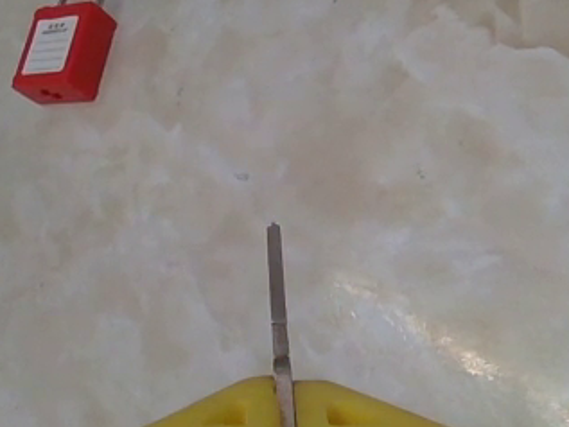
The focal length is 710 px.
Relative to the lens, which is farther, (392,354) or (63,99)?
(63,99)

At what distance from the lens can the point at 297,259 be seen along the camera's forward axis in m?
0.262

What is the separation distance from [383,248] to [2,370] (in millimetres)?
175

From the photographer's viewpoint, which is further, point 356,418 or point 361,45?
point 361,45

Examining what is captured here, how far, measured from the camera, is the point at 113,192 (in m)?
0.311

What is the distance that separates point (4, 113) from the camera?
0.362m

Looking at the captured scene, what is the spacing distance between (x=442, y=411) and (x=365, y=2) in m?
0.160

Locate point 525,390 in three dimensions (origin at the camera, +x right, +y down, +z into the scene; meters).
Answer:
(0.072, 0.052, 0.216)

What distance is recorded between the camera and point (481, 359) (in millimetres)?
224

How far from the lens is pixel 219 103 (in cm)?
30.2

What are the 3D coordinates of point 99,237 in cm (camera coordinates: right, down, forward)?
(-8.0, 1.0, 30.7)

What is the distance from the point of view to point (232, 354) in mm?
262

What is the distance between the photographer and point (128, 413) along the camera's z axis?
273 mm

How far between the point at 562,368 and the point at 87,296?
0.612ft

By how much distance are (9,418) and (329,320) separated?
0.145 meters

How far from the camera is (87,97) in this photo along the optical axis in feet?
1.095

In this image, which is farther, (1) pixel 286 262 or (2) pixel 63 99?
(2) pixel 63 99

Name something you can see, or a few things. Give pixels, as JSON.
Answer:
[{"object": "key", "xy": [275, 305]}]
